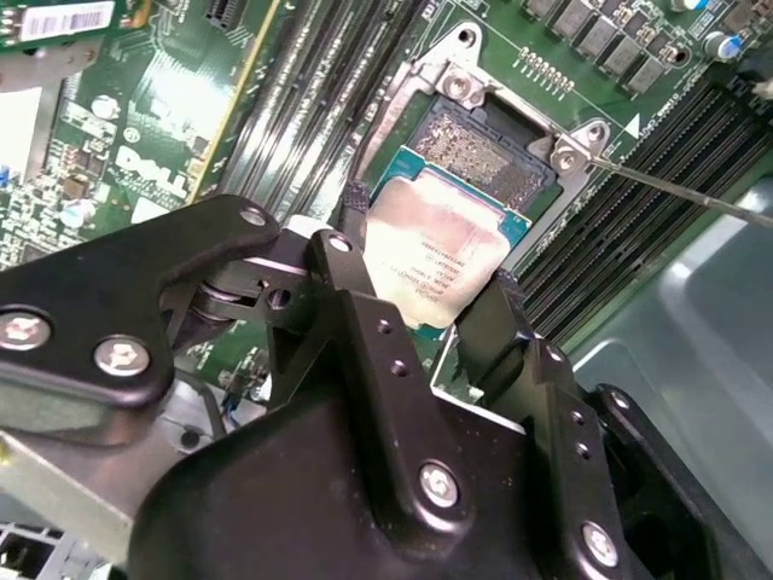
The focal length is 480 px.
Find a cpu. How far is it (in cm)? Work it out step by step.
Location: (439, 255)
Endpoints: (367, 212), (485, 282)
Size in the image = √((485 - 367)² + (282 - 212)²) = 137 px
Real size ≈ 4.2 cm
Depth = focal length · real size / size in the image = 480 · 4.2 / 137 = 14.7 cm
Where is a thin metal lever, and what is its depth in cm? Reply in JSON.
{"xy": [679, 192], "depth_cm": 12.8}
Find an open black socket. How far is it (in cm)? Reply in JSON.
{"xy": [481, 151], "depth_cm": 16.7}
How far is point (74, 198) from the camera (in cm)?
18.1
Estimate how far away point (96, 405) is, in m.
0.056
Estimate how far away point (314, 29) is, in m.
0.148
